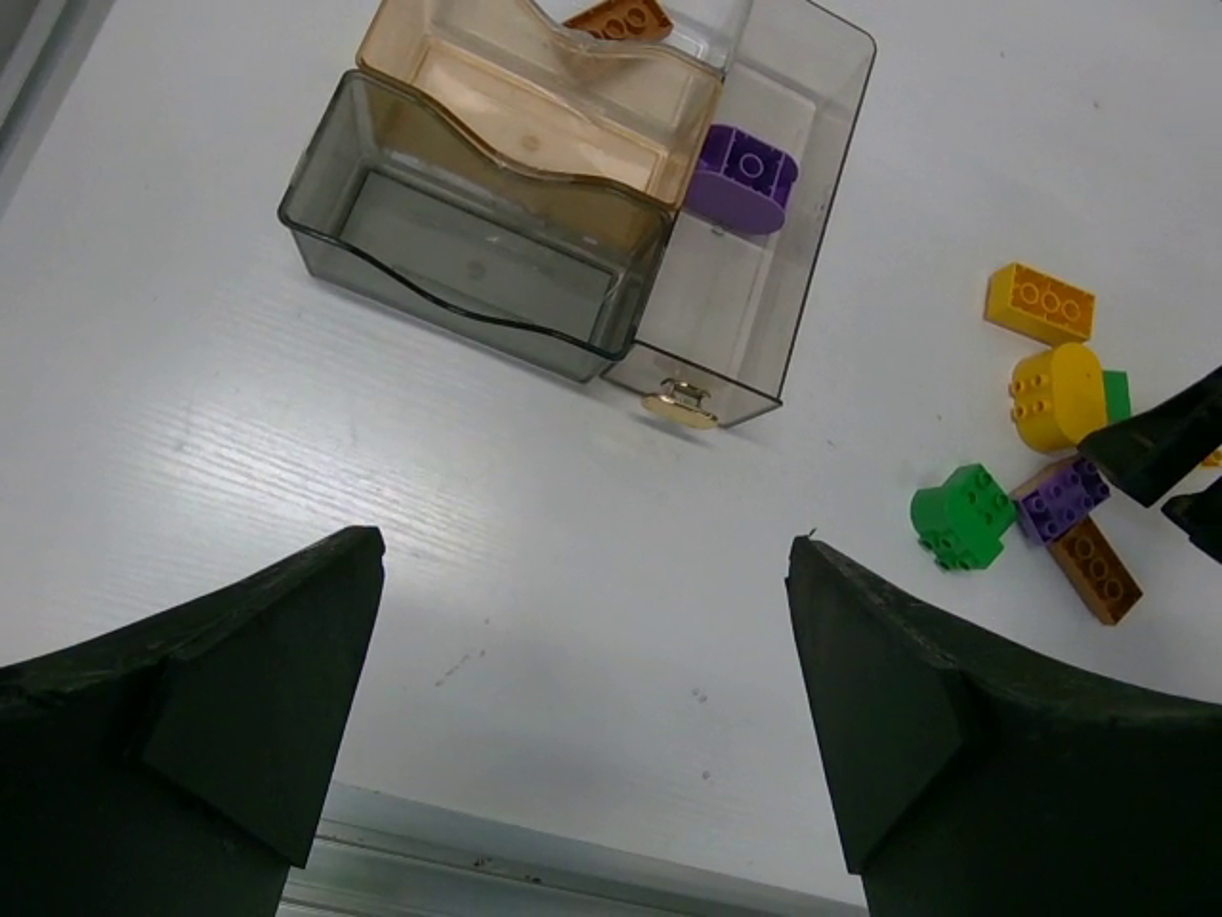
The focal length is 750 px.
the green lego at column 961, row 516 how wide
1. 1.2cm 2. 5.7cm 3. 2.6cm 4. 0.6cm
2

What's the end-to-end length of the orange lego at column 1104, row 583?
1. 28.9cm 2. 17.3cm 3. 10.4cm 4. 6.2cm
4

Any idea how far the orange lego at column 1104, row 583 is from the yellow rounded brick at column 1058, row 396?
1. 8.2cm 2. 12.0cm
2

